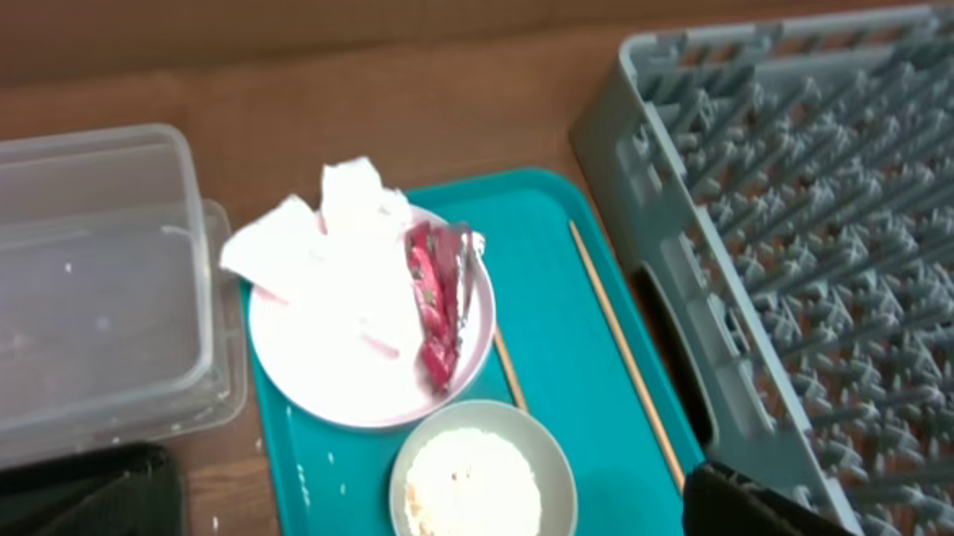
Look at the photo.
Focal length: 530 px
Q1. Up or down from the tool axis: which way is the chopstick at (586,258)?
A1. down

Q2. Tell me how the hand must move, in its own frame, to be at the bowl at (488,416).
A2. right: 1.5 inches, down: 6.6 inches and forward: 8.9 inches

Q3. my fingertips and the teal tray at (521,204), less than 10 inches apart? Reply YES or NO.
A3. NO

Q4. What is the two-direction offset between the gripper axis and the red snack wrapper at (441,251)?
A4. right: 0.2 inches and down: 3.2 inches

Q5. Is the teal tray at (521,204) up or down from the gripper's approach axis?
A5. down

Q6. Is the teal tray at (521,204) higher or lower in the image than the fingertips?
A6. higher

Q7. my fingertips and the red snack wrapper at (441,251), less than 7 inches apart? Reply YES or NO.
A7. NO

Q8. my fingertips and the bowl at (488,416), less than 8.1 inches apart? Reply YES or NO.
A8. NO

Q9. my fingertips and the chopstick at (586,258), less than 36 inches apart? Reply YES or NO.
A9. YES

